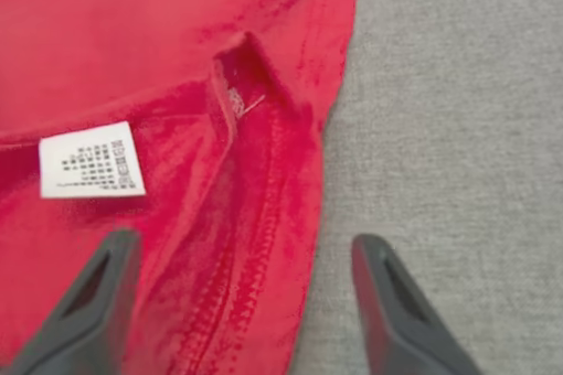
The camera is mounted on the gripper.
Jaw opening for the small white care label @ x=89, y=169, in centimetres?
2.9 centimetres
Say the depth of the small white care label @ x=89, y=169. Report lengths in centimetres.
15.5 centimetres
